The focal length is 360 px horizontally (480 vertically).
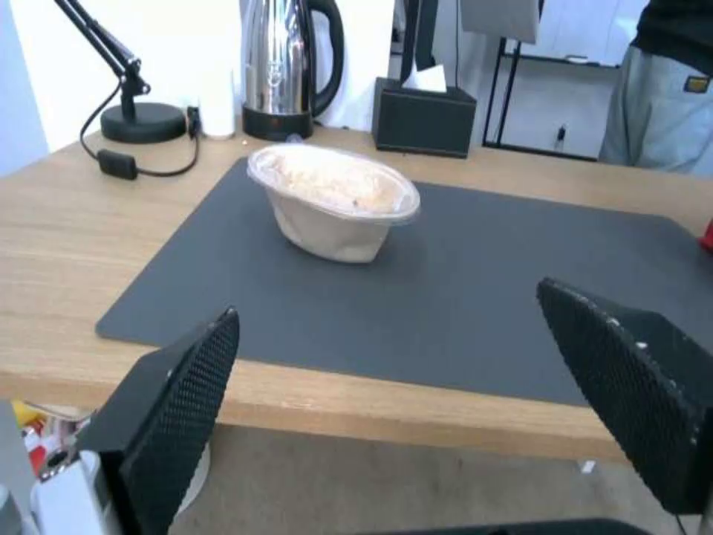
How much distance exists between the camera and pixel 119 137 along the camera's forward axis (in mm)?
640

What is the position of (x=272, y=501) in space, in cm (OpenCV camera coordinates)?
(-22.8, 46.0, 97.9)

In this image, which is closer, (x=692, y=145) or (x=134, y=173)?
(x=134, y=173)

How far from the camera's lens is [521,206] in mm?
609

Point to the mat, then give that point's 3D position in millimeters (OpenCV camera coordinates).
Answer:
(483, 298), at (139, 20, 400)

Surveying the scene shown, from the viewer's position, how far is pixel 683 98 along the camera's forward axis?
1.017m

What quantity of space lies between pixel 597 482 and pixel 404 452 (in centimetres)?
67.8

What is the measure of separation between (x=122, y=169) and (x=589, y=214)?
0.745 metres

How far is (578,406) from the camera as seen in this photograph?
30.0cm

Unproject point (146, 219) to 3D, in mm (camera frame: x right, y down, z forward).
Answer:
(-263, -52, 450)

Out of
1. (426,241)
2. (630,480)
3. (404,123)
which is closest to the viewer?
(426,241)

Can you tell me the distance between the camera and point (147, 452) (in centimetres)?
7.3

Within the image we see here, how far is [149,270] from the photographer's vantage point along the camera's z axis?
0.370m

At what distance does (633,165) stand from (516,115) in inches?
74.00

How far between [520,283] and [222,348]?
39.8cm

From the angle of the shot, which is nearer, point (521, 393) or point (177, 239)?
point (521, 393)

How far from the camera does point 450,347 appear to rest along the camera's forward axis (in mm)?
334

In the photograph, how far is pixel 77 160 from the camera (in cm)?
56.4

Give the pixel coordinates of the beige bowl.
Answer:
[333, 201]
